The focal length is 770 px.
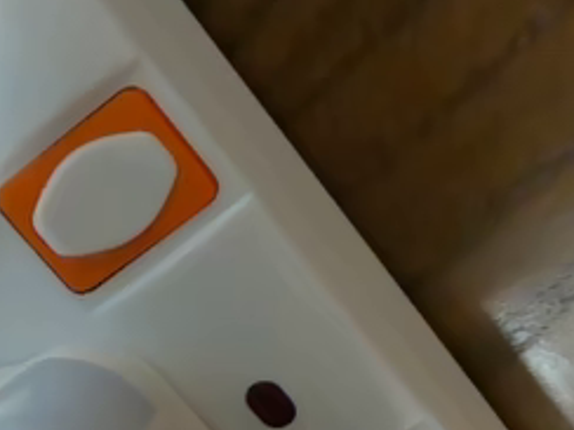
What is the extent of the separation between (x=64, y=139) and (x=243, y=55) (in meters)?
0.027

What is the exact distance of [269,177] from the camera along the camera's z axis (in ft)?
0.301

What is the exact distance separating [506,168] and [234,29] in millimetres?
39

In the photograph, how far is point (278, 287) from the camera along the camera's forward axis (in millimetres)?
89

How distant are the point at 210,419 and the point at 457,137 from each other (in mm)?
47

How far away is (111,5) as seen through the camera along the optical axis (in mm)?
84

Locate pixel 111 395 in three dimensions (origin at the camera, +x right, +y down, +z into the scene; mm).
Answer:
(-17, 18, 75)

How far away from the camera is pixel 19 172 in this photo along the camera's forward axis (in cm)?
8.8

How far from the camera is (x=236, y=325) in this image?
0.295 feet

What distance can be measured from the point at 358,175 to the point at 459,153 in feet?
0.045

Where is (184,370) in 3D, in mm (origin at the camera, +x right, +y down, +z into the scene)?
(-12, 19, 91)

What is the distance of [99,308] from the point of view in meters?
0.091

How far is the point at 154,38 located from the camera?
3.44 inches

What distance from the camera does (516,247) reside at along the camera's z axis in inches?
3.93

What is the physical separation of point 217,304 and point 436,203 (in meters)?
0.032

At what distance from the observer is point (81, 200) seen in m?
0.088

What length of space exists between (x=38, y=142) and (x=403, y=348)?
5.0 cm

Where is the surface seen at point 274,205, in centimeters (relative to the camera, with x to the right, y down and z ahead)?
(-0.1, -0.1, 8.9)
